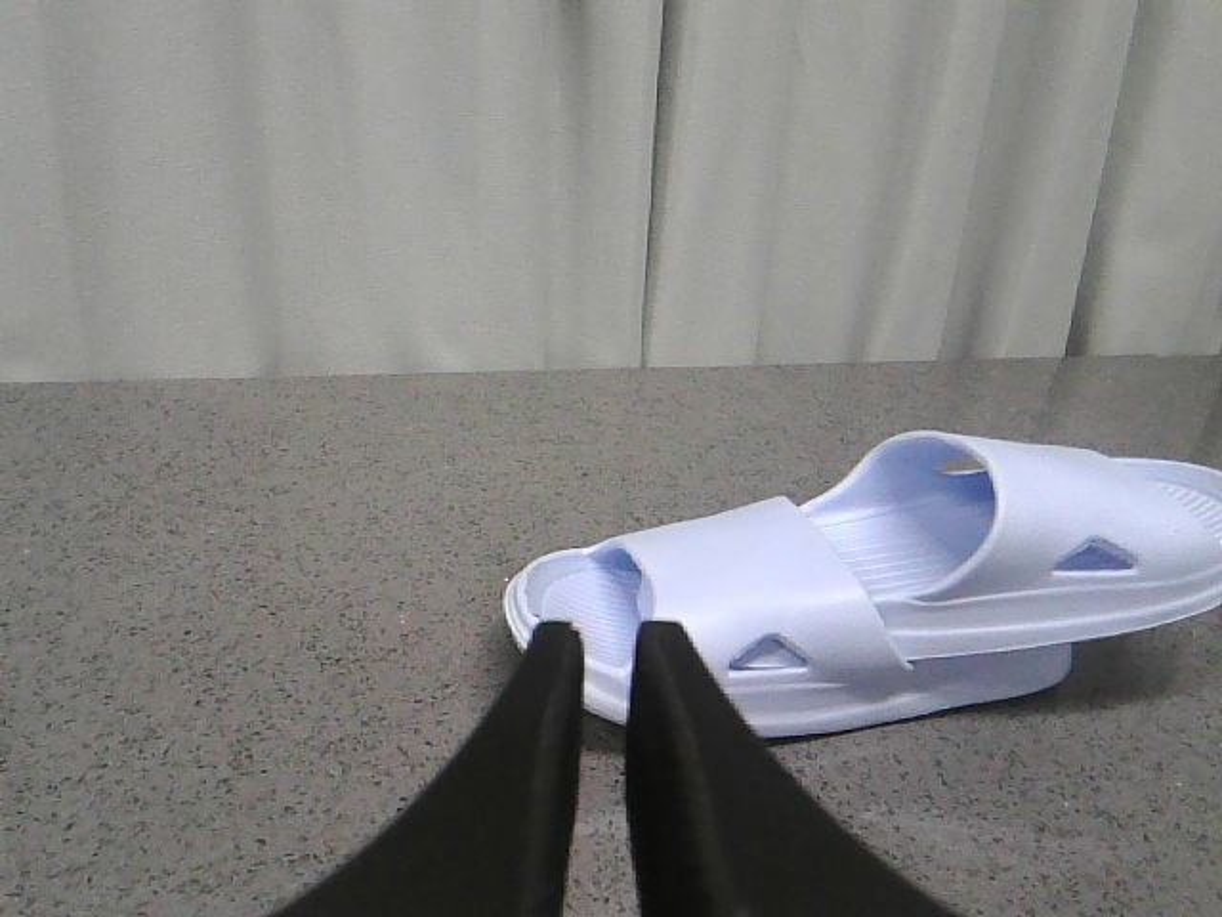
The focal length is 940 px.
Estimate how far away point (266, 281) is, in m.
0.58
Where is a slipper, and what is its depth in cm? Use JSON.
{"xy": [961, 629], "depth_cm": 33.4}
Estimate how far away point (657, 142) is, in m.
0.62
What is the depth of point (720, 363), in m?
0.71
